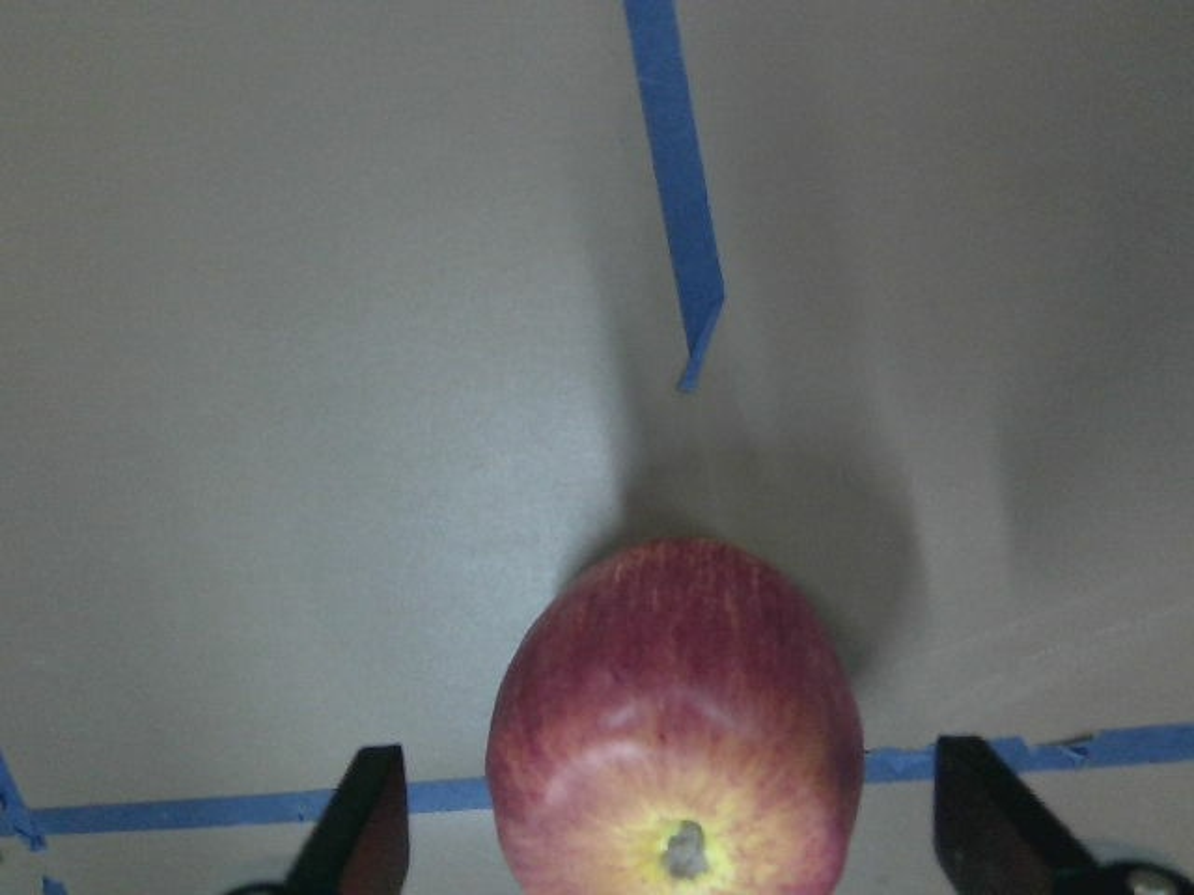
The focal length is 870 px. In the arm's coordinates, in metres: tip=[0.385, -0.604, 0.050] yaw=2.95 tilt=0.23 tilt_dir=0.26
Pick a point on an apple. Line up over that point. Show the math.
Apple: pixel (674, 750)
Going straight down, the gripper lands at: (664, 759)
Offset right in the image ≈ 0.002 m
Offset up in the image ≈ 0.004 m
Image right, in the arm's axes = (cos(yaw), sin(yaw)) = (cos(2.95), sin(2.95)) = (-0.982, 0.190)
Image up, in the arm's axes = (-sin(yaw), cos(yaw)) = (-0.190, -0.982)
Move = offset right * image right + offset up * image up = 0.002 * (-0.982, 0.190) + 0.004 * (-0.190, -0.982) = (-0.003, -0.004) m
New position = tip + move = (0.385, -0.604) + (-0.003, -0.004) = (0.382, -0.608) m
Length of the move = sqrt((-0.003)^2 + (-0.004)^2) = 0.005 m
Lined up already (within 0.02 m)? 0.005 < 0.02, so yes
